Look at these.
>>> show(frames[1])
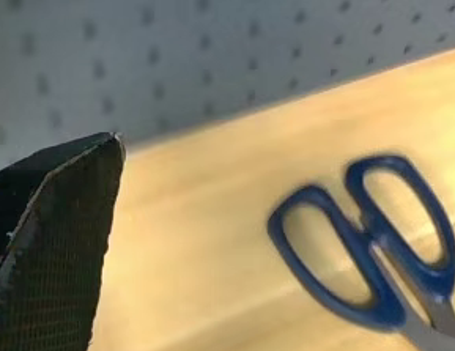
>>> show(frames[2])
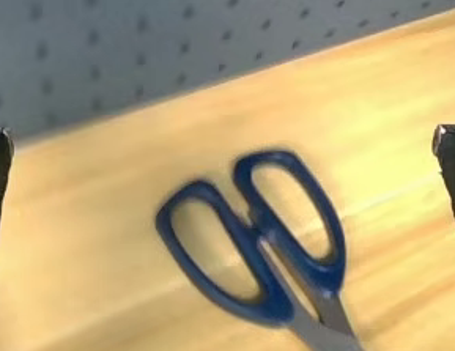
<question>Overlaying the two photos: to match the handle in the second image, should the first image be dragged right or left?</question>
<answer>Left.</answer>
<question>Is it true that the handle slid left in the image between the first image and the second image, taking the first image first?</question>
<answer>Yes.</answer>
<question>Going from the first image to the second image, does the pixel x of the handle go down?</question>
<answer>Yes.</answer>
